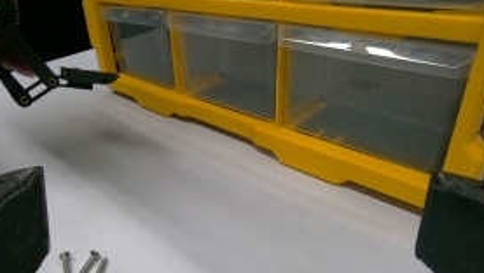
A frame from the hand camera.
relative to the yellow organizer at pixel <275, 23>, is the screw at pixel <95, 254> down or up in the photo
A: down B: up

A

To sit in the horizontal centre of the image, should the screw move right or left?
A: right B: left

A

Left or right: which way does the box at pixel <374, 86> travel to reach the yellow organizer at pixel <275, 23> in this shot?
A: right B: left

B

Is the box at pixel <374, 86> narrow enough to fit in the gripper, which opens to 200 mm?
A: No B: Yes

B

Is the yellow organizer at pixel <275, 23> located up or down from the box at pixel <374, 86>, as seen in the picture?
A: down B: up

B

